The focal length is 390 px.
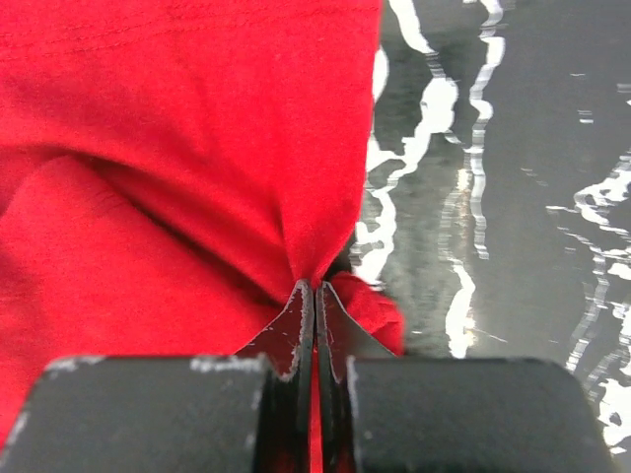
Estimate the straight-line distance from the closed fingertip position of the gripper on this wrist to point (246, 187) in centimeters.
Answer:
4.9

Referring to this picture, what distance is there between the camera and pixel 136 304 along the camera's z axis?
0.155 meters

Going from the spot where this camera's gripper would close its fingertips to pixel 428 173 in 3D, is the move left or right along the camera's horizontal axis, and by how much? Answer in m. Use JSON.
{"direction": "right", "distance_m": 0.047}

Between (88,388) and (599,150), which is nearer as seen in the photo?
(88,388)

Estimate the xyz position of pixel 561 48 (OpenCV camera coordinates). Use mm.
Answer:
(96, -76, 151)

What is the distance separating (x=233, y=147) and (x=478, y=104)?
0.328 feet

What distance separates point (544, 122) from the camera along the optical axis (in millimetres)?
159

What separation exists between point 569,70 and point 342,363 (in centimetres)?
15.5

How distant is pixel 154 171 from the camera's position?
149 millimetres

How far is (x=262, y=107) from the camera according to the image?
0.149 m

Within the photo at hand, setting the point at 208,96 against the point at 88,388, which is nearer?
the point at 88,388

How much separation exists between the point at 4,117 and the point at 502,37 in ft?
0.628

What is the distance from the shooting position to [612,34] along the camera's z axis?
5.95 inches

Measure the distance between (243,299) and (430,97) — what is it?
0.367ft

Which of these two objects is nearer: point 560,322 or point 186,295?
point 186,295

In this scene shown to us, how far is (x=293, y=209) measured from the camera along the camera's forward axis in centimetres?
15.5

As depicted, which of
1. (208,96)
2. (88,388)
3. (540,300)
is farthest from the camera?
(540,300)

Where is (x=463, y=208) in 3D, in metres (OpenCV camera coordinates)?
(0.062, -0.014, 0.166)

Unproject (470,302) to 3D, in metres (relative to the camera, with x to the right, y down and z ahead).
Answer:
(0.071, 0.029, 0.179)

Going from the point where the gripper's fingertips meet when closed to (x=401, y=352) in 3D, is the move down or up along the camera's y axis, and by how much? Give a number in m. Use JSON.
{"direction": "down", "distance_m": 0.033}

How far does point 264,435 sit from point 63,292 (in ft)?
0.497

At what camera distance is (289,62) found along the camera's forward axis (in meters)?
0.144

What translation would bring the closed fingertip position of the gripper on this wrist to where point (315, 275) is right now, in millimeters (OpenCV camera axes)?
(0, -5, 5)

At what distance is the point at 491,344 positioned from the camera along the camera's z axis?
187 millimetres

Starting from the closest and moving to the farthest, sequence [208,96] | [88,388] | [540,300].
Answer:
[88,388]
[208,96]
[540,300]

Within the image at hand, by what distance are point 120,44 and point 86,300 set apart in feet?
0.326

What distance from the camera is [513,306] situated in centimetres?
18.2
